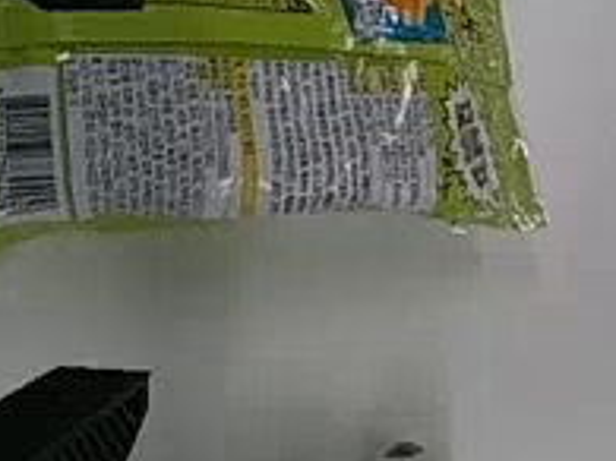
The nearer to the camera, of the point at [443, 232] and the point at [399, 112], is the point at [399, 112].
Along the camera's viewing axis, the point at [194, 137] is 22.7 cm out.
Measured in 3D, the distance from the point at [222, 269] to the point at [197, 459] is 6.9 cm.
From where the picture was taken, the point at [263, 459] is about 26.4 cm away.
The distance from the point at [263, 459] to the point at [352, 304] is 6.8 cm.
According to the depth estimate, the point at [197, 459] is 25.7 cm from the camera.
